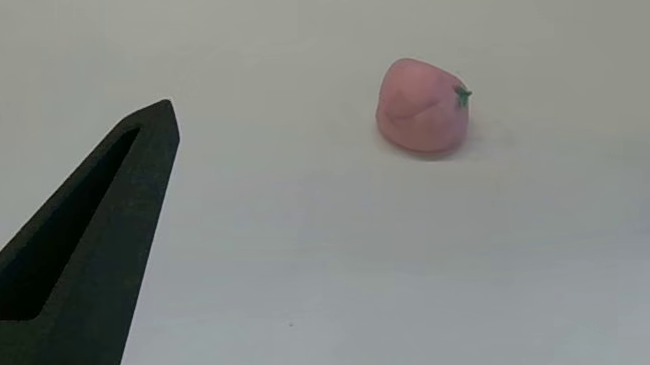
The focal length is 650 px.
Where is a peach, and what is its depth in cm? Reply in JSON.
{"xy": [423, 108], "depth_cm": 37.5}
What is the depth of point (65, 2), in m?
0.58
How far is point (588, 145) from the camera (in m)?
0.40
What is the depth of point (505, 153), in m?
0.40
